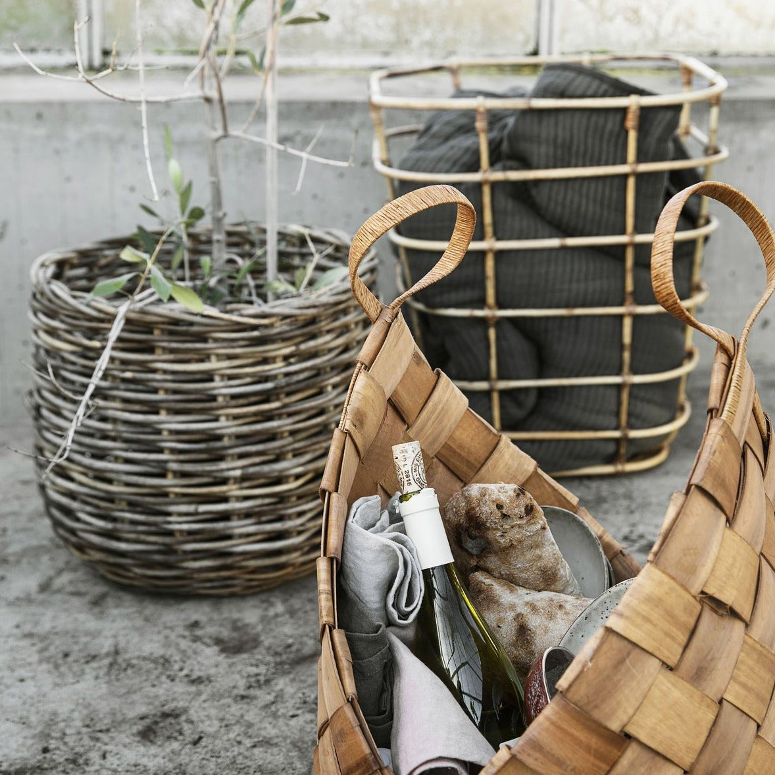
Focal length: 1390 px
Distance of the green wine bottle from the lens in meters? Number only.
1.13
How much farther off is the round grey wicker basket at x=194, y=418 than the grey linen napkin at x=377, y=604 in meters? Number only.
0.39
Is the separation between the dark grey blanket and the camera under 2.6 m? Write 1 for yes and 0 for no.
1
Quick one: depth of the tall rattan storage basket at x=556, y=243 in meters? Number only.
1.76
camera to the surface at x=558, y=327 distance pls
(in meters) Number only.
1.81
